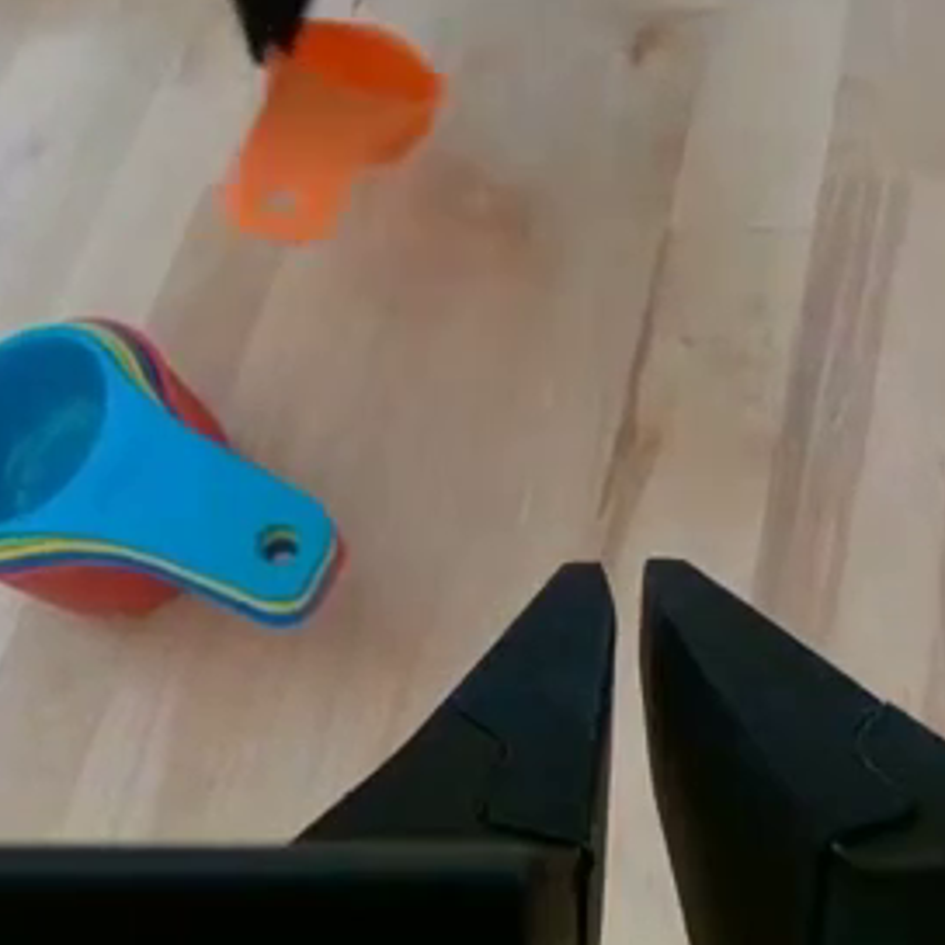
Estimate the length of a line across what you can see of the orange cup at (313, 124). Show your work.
Actual span ≈ 4.2 cm
Opposite edges: (268, 81), (361, 170)
Span in pixels = √((361 − 268)² + (170 − 81)²) = 129 px
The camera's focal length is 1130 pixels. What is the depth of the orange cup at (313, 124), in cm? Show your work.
Depth = focal length × actual span / span in pixels = 1130 × 4.2 / 129 = 36.8 cm
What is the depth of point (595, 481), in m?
0.331
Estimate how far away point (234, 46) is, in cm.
47.7
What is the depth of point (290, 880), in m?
0.035
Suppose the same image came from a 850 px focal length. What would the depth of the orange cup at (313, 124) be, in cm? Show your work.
Depth = focal length × actual span / span in pixels = 850 × 4.2 / 129 = 27.7 cm
